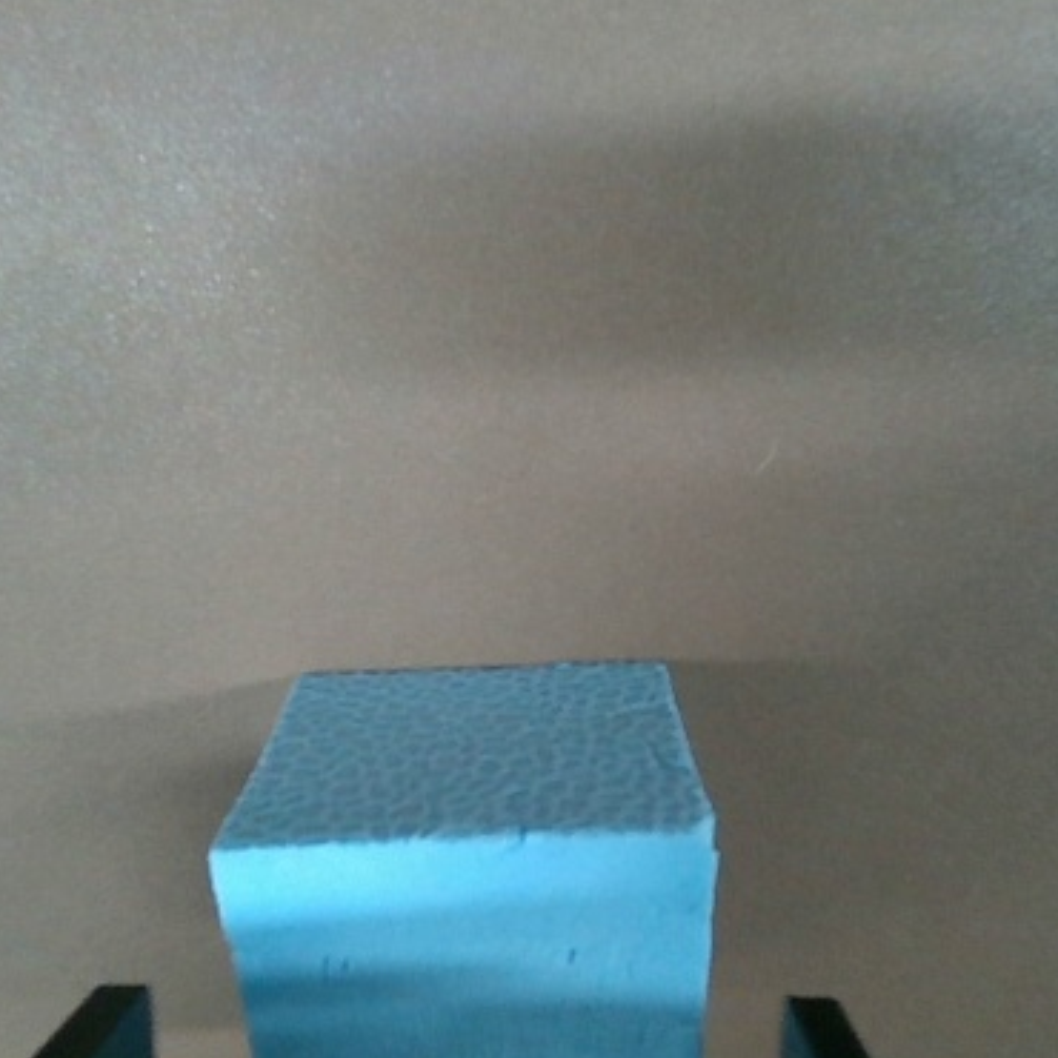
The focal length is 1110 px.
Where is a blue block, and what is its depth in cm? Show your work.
Position in the image: (473, 919)
Edges: (236, 970), (711, 951)
Span in pixels = sqrt((711 - 236)^2 + (970 - 951)^2) = 475 px
Actual span ≈ 5.3 cm
Distance = focal length * actual span / span in pixels = 1110 * 5.3 / 475 = 12.4 cm
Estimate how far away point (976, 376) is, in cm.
16.1
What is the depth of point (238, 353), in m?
0.158
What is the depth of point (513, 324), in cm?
15.8
